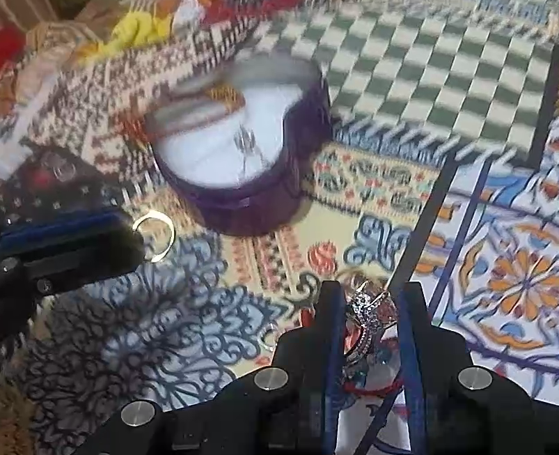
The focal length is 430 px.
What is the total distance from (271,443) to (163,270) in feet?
0.45

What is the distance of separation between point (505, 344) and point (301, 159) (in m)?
0.12

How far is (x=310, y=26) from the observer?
0.27 metres

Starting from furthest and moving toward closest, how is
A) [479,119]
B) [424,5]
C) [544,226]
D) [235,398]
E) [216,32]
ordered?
[216,32]
[424,5]
[479,119]
[544,226]
[235,398]

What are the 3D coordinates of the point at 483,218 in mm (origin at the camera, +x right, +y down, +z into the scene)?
(87, -3, 171)

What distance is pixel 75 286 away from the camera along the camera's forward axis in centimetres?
12.7

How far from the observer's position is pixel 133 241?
0.14 metres

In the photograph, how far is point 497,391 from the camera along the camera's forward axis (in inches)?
2.75

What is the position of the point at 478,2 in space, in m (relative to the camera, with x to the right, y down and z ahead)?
(0.132, -0.156, 0.244)

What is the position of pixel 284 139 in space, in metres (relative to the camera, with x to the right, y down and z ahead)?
(0.002, -0.038, 0.184)

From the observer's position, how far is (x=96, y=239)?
0.439 ft

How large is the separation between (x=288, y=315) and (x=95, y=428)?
0.10 m

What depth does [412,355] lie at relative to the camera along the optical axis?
8.7cm

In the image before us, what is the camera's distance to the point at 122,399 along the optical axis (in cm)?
15.9

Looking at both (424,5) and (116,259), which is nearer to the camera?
(116,259)

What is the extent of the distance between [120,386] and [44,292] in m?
0.06

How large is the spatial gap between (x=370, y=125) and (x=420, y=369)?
16.6cm

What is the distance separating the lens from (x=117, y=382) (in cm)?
16.5

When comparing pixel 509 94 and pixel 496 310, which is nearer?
pixel 496 310

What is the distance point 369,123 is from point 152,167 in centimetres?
13.8

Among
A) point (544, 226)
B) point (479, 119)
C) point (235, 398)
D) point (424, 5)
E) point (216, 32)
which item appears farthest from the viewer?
point (216, 32)

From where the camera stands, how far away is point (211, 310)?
179 millimetres

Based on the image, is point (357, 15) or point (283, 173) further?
point (357, 15)
